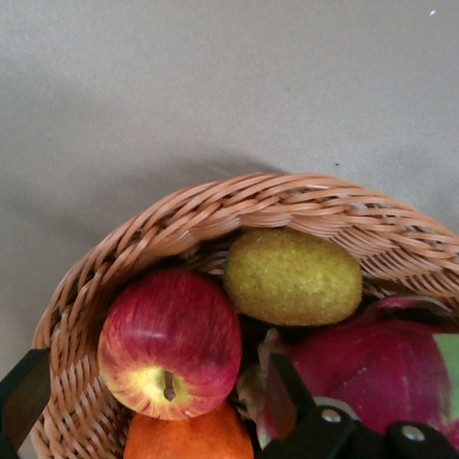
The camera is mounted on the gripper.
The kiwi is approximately 0.046 m in width.
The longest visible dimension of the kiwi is 0.065 m.
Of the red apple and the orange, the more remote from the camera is the orange.
